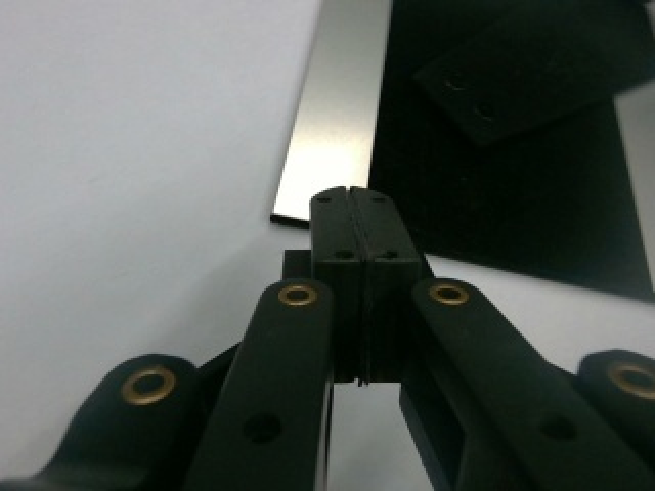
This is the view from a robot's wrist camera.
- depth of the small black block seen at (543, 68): 20.4cm
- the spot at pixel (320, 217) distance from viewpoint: 9.8cm
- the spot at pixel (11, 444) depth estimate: 10.2cm
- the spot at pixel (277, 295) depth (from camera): 7.7cm
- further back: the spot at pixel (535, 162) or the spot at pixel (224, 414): the spot at pixel (535, 162)
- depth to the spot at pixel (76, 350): 11.5cm
